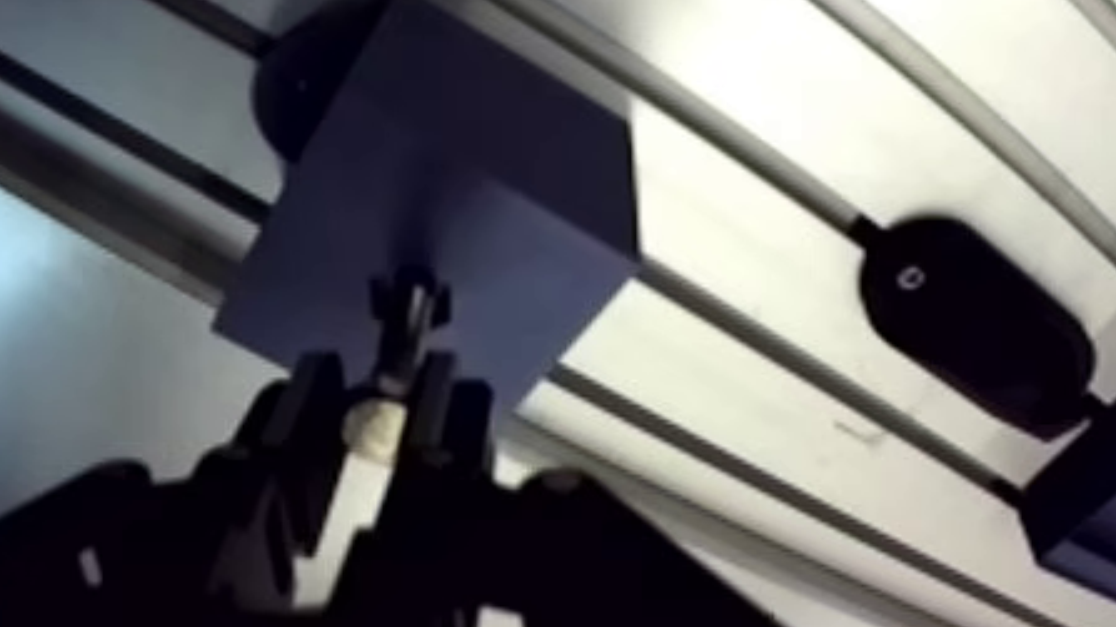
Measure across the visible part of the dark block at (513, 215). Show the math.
Physical span: about 7.6 cm
Edge pixels: (293, 167), (637, 242)
Span in the image = sqrt((637 - 293)^2 + (242 - 167)^2) = 352 px
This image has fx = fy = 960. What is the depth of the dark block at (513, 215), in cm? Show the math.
Depth = focal length * physical span / span in the image = 960 * 7.6 / 352 = 20.7 cm
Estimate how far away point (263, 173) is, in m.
0.276
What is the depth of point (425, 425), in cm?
14.7
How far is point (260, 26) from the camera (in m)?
0.248
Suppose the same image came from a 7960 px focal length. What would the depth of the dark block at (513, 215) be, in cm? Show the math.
Depth = focal length * physical span / span in the image = 7960 * 7.6 / 352 = 171.9 cm
